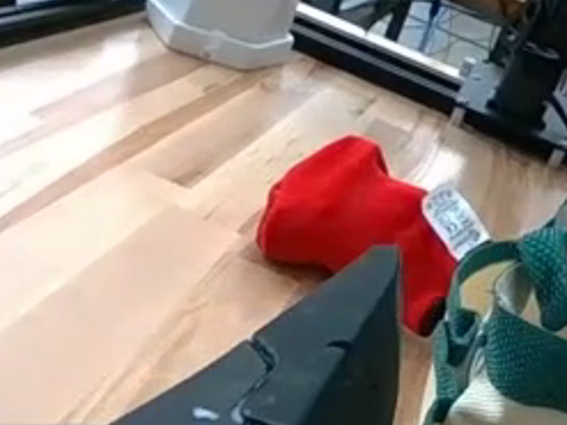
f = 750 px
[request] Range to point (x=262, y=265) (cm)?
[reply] It's 43.0 centimeters away.
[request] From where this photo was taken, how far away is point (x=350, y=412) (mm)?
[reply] Estimated at 76 millimeters.
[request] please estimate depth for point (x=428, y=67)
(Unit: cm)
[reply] Somewhere near 79.6 centimeters.
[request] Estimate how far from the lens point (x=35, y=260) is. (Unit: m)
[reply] Approximately 0.385 meters.
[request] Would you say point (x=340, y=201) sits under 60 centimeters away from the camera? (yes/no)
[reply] yes
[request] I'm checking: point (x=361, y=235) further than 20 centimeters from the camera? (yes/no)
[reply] yes
